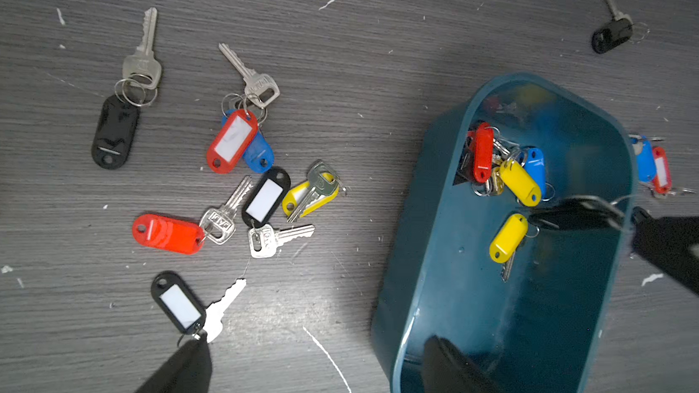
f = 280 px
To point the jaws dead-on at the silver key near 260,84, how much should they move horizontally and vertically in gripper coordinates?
Left: 1.5 in and up: 2.6 in.
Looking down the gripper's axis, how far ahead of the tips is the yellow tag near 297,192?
5.5 in.
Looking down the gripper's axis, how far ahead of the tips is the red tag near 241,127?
5.5 in.
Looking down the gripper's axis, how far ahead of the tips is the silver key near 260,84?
6.4 in.
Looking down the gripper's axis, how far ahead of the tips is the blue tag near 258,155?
5.5 in.
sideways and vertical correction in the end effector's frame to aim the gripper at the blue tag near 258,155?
Left: 1.5 in and up: 0.8 in.
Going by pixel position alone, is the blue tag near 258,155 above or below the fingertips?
Above.
